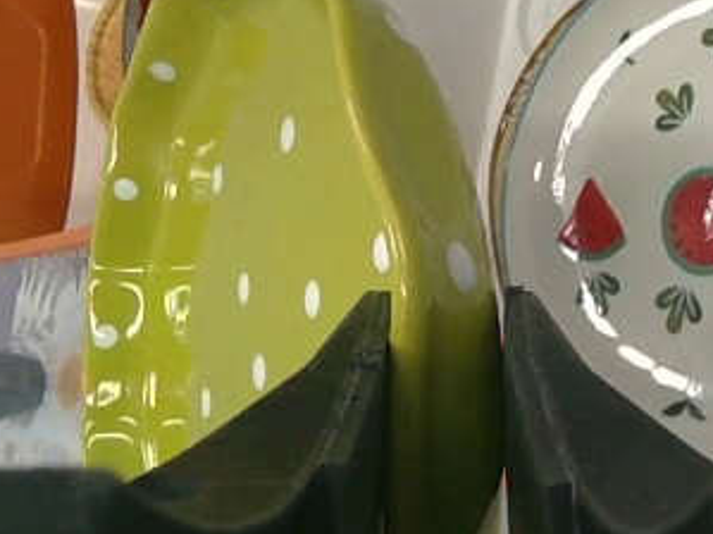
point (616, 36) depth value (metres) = 0.382
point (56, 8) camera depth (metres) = 0.729
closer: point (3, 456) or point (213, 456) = point (213, 456)
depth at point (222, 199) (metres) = 0.246
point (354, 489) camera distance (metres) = 0.075
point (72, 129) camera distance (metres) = 0.726
